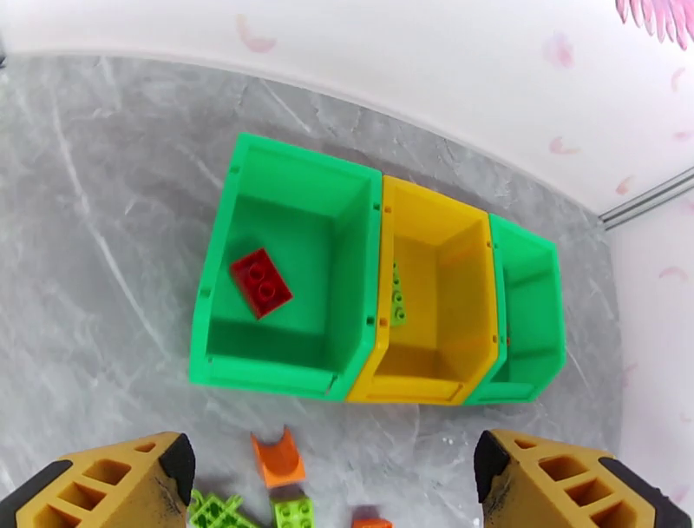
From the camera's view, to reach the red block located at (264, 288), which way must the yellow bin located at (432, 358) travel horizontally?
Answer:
left
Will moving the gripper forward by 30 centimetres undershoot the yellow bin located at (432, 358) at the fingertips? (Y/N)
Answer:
N
